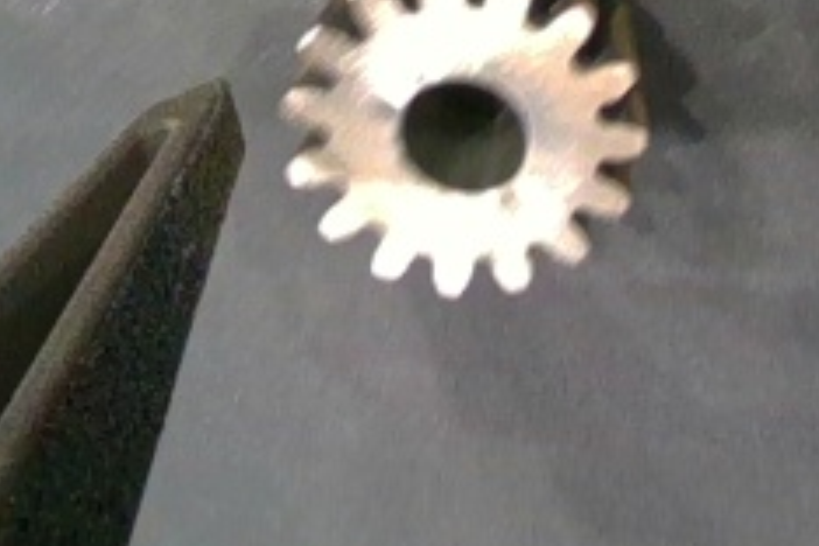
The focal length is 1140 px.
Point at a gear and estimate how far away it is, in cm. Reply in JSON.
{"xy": [460, 99], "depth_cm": 14.1}
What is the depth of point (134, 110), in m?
0.160
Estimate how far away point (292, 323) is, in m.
0.176
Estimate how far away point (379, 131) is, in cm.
13.4
